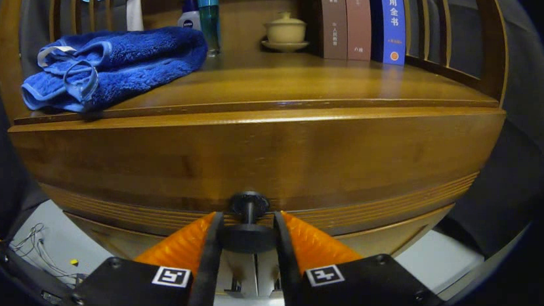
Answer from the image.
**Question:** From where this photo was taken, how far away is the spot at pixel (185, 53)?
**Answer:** 0.192 m, roughly.

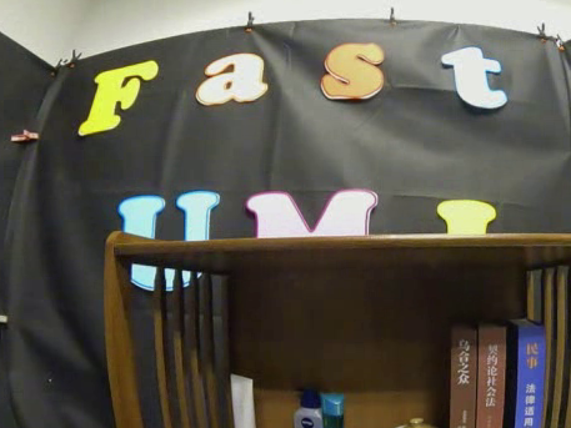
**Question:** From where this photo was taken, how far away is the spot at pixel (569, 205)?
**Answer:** 1.014 m, roughly.

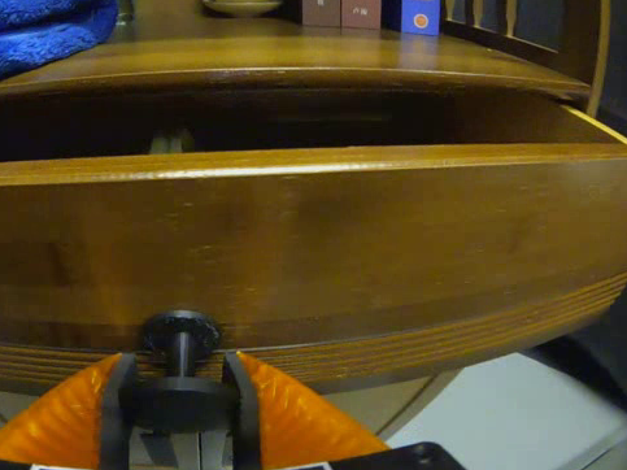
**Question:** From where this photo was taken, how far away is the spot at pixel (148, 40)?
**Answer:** 0.248 m, roughly.

